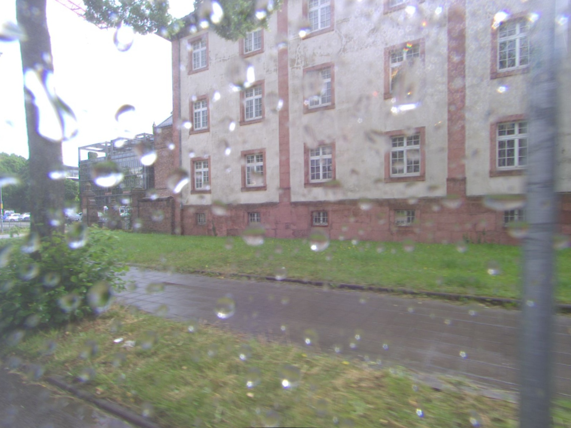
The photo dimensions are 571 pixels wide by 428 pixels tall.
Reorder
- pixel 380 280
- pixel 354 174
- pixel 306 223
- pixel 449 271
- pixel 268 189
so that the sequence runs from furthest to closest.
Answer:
pixel 268 189, pixel 306 223, pixel 354 174, pixel 449 271, pixel 380 280

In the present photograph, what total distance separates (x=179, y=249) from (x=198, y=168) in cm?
1042

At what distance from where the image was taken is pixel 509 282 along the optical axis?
5699mm

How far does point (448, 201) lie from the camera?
43.5ft

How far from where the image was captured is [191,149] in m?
20.4

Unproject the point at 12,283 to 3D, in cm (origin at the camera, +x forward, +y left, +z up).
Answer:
(421, 333, -81)

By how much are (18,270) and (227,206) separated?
14.8 metres

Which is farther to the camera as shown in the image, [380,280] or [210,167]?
[210,167]

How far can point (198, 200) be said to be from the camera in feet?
66.1

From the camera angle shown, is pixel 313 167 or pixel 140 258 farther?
pixel 313 167

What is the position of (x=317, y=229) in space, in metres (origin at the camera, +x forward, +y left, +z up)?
(16.16, -1.47, -0.70)

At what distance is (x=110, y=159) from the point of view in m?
78.8

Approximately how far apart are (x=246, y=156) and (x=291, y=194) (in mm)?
3463

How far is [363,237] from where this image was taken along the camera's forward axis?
1504 cm

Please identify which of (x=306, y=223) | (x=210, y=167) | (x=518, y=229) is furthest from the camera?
(x=210, y=167)

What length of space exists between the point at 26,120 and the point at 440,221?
12.9m

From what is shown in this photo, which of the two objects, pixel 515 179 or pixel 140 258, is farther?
pixel 515 179

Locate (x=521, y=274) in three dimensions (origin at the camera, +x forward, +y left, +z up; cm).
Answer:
(639, -427, -105)

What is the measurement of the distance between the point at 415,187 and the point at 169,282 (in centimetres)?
1041

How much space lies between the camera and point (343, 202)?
1547cm

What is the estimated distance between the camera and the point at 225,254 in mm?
10016

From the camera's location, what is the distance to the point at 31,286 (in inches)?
167

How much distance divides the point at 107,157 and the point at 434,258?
8396 centimetres
